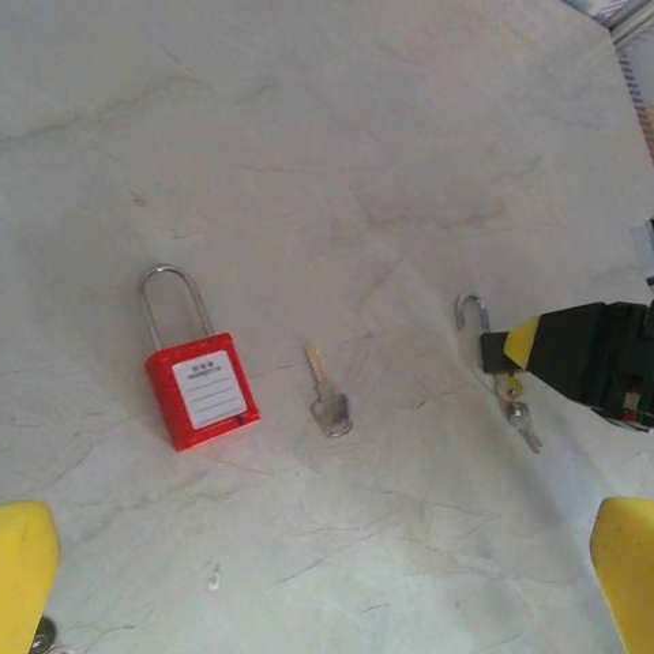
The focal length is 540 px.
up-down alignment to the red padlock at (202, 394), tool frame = Down: 2.3 in.
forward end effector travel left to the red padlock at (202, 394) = 5.3 in.
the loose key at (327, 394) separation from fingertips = 8.1 in.
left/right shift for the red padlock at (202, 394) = Left: 2.1 in.
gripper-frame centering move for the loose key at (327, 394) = Right: 0.2 in, down: 3.6 in.
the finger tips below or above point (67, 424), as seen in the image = Below.
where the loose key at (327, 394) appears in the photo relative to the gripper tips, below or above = Above.
